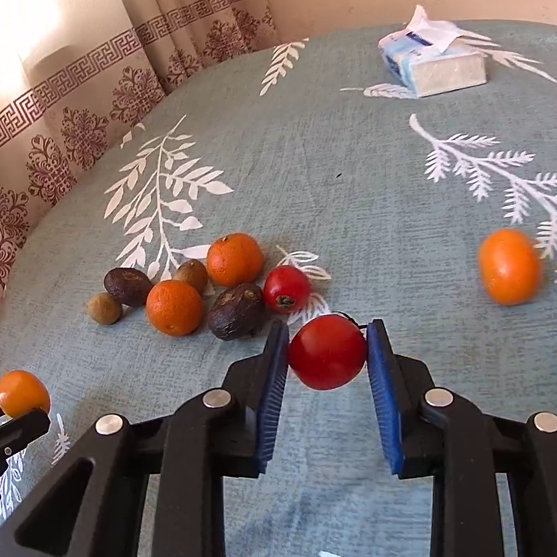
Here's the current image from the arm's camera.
I'm about to grab the red tomato located at (327, 353). How wide is it?
=> about 2.7 cm
which of the red tomato located at (327, 353) and the tissue box located at (431, 60) does the camera see from farther away
=> the tissue box
Find the distance between the red tomato located at (327, 353) and the tissue box located at (431, 60).
=> about 34.0 cm
How far off is the single orange located at (510, 266) from whoever took this picture?
=> about 16.7 cm
